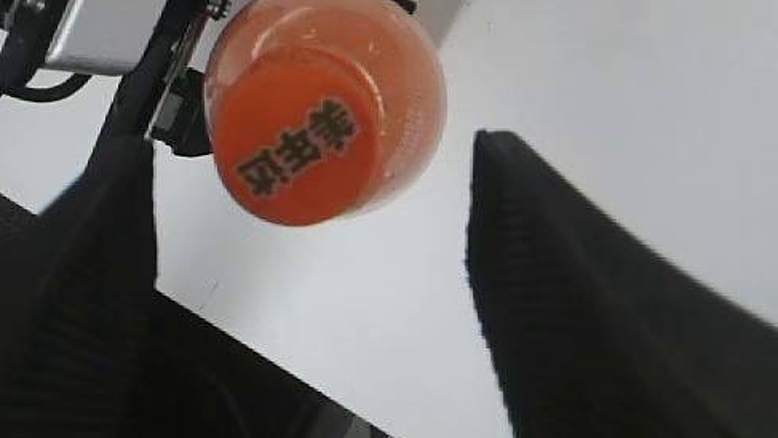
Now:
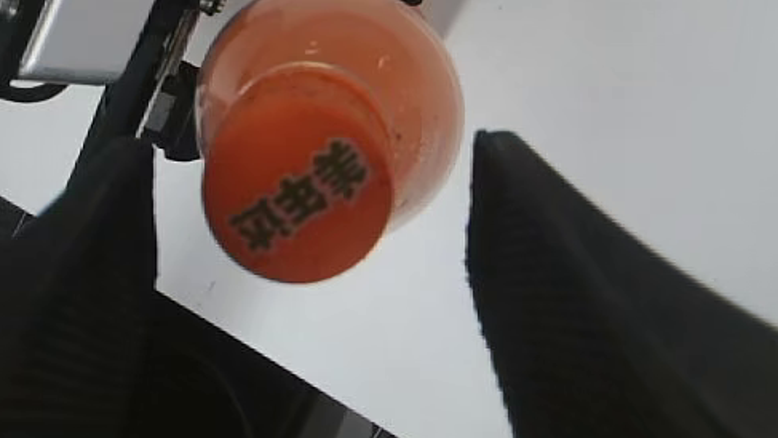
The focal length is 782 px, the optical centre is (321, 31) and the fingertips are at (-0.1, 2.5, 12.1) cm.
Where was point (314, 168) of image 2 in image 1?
[309, 123]
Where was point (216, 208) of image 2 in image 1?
[225, 158]
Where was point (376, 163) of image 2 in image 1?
[363, 120]
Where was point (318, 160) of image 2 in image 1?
[313, 116]
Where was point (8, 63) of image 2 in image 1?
[37, 50]
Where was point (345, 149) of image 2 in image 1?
[336, 107]
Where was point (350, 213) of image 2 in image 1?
[340, 162]
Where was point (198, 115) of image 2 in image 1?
[207, 106]
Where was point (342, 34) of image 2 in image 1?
[337, 23]
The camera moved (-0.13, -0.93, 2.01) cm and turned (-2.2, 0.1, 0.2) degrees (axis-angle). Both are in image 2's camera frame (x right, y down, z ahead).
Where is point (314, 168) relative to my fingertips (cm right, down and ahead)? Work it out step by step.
In image 1: (309, 123)
Lens distortion: small
Corrected for the turn = (309, 123) rotated by (2.2, -0.1, -0.2) degrees = (308, 93)
Disparity in y = 93 − 168 = -75 px
Pixels from centre = 93 − 31 = 62 px
Depth = (focal length × move down − pixels from centre × move ahead) / disparity = (782 × (-0.93) − 62 × 2.01) / (-75) = (-727.26 − 124.62) / (-75) = -851.88 / (-75) = 11.4 cm
Right of the camera = (x − centre x) × depth / focal length = (314 − 321) × 11.4 / 782 = -0.1 cm
Down from the camera = (y − centre y) × depth / focal length = (168 − 31) × 11.4 / 782 = 2.0 cm
From the fingertips = (right, down, depth) − fingertips = (-0.1, 2.0, 11.4) − (-0.1, 2.5, 12.1) = (0.0, -0.5, -0.7) cm
Between the fingers? yes
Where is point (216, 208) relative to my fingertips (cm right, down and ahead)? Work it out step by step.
In image 1: (225, 158)
Lens distortion: small
Corrected for the turn = (225, 158) rotated by (2.2, -0.1, -0.2) degrees = (225, 128)
Disparity in y = 128 − 208 = -80 px
Pixels from centre = 128 − 31 = 97 px
Depth = (focal length × move down − pixels from centre × move ahead) / disparity = (782 × (-0.93) − 97 × 2.01) / (-80) = (-727.26 − 194.97) / (-80) = -922.23 / (-80) = 11.5 cm
Right of the camera = (x − centre x) × depth / focal length = (216 − 321) × 11.5 / 782 = -1.5 cm
Down from the camera = (y − centre y) × depth / focal length = (208 − 31) × 11.5 / 782 = 2.6 cm
From the fingertips = (right, down, depth) − fingertips = (-1.5, 2.6, 11.5) − (-0.1, 2.5, 12.1) = (-1.4, 0.1, -0.6) cm
Between the fingers? yes
